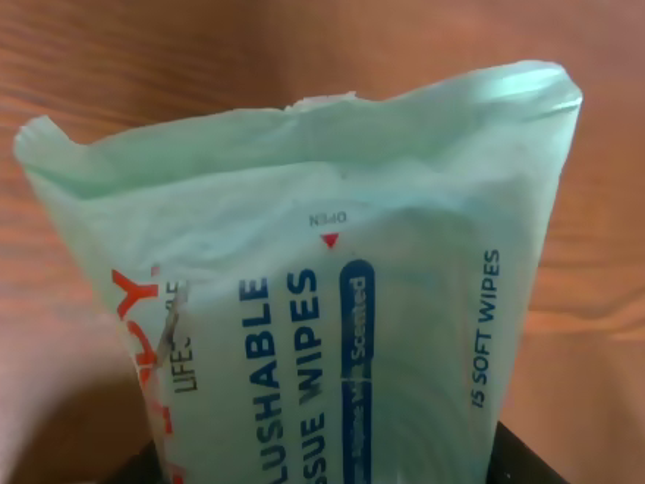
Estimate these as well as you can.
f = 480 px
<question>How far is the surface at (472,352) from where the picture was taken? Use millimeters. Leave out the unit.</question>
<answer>65</answer>
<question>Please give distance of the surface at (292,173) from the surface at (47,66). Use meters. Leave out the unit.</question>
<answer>0.177</answer>
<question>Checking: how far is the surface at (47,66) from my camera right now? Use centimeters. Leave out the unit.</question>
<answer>19.1</answer>
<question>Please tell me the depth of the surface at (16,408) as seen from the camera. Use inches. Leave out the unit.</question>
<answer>7.4</answer>
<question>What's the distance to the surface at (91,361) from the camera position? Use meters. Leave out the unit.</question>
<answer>0.200</answer>
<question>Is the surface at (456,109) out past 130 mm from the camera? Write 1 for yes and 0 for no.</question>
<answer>0</answer>
